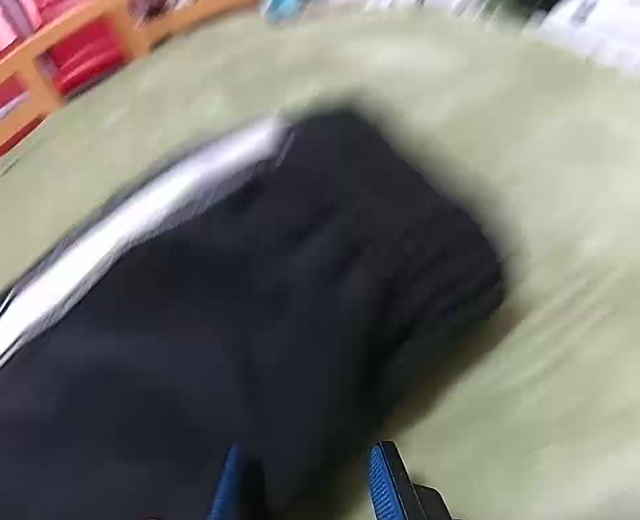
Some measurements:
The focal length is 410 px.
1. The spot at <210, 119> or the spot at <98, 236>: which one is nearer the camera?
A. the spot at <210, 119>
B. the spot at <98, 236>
B. the spot at <98, 236>
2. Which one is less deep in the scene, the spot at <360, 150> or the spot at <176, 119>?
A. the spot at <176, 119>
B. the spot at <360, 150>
B. the spot at <360, 150>
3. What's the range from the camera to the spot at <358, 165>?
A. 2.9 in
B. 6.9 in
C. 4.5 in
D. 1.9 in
B. 6.9 in
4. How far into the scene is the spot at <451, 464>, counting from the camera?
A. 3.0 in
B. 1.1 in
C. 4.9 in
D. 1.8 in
C. 4.9 in
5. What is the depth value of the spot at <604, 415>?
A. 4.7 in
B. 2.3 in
A. 4.7 in
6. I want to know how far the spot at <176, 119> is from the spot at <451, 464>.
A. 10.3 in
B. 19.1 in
B. 19.1 in
